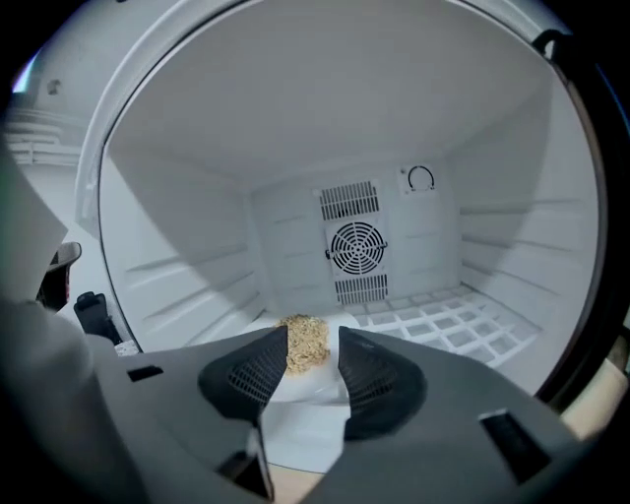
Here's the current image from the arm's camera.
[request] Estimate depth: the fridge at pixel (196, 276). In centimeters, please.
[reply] 13.3
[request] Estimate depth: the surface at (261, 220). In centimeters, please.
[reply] 23.9
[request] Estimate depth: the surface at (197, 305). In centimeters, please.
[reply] 12.8
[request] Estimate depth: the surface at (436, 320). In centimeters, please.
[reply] 13.6
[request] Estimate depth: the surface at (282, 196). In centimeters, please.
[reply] 22.7
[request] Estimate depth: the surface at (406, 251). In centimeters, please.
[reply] 21.3
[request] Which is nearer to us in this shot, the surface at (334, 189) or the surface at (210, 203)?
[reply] surface at (210, 203)
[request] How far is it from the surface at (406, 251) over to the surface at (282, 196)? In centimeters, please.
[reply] 21.6
